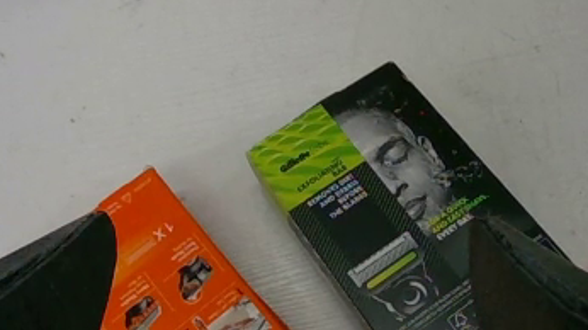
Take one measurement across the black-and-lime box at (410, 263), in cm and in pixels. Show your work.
Actual size ~ 9.5 cm
Edge pixels: (354, 304), (510, 192)
Size in pixels = sqrt((510 - 354)**2 + (304 - 192)**2) = 192 px
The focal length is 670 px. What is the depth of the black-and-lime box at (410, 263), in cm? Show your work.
Depth = focal length * actual size / size in pixels = 670 * 9.5 / 192 = 33.2 cm
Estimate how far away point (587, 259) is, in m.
0.387
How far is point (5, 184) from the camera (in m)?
0.404
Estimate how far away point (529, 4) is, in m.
0.446
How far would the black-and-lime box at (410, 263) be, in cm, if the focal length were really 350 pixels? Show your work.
Depth = focal length * actual size / size in pixels = 350 * 9.5 / 192 = 17.3 cm
